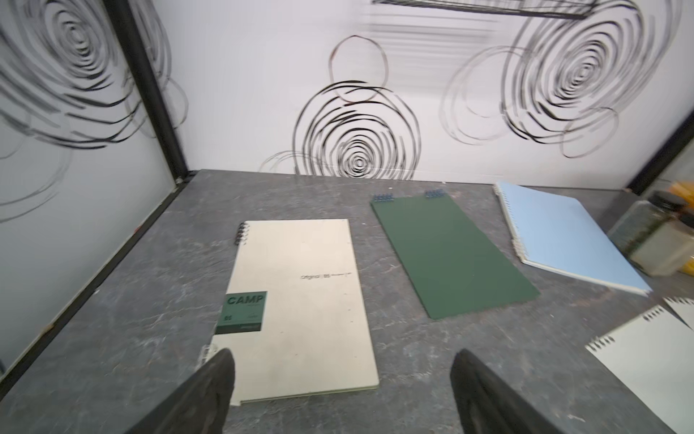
tool tip to the cream notebook near (300, 300): 24.6cm
